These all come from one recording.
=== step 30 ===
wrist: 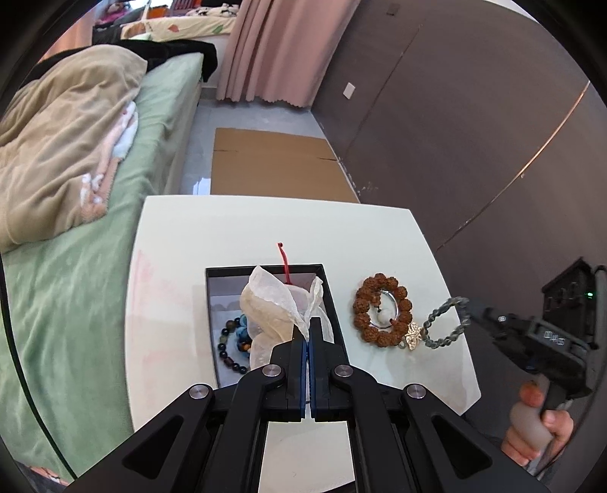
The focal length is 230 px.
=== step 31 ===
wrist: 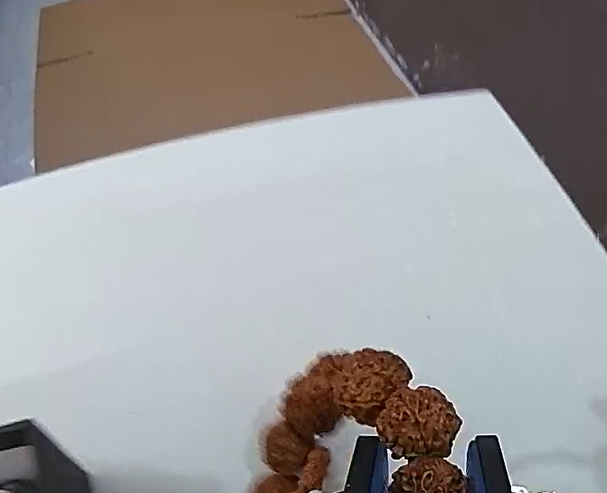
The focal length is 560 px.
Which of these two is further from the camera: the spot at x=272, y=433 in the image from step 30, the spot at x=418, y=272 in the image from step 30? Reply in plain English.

Given the spot at x=272, y=433 in the image from step 30 and the spot at x=418, y=272 in the image from step 30, the farther one from the lens is the spot at x=418, y=272 in the image from step 30.

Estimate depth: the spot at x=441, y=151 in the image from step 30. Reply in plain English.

The estimated depth of the spot at x=441, y=151 in the image from step 30 from the camera is 0.631m.

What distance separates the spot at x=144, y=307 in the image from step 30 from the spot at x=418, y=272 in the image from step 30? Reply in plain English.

As the crow flies, the spot at x=144, y=307 in the image from step 30 to the spot at x=418, y=272 in the image from step 30 is 0.363m.

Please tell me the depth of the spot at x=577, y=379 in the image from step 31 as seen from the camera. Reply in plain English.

The distance from the camera to the spot at x=577, y=379 in the image from step 31 is 0.206m.

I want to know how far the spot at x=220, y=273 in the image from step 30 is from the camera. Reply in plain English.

The distance between the lens and the spot at x=220, y=273 in the image from step 30 is 0.181m.

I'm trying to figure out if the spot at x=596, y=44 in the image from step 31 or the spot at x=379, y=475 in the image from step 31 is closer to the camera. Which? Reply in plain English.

When the spot at x=596, y=44 in the image from step 31 and the spot at x=379, y=475 in the image from step 31 are compared by distance to the camera, the closer is the spot at x=379, y=475 in the image from step 31.

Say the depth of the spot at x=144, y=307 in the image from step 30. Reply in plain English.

The distance from the camera to the spot at x=144, y=307 in the image from step 30 is 0.188m.

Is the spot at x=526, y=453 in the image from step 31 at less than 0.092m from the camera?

no

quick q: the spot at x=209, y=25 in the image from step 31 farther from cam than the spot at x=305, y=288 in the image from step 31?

yes

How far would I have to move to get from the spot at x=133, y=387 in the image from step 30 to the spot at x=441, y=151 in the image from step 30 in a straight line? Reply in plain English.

The real-world distance between the spot at x=133, y=387 in the image from step 30 and the spot at x=441, y=151 in the image from step 30 is approximately 0.932m.

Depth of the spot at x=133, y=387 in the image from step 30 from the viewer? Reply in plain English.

In camera coordinates, the spot at x=133, y=387 in the image from step 30 has a depth of 0.147m.

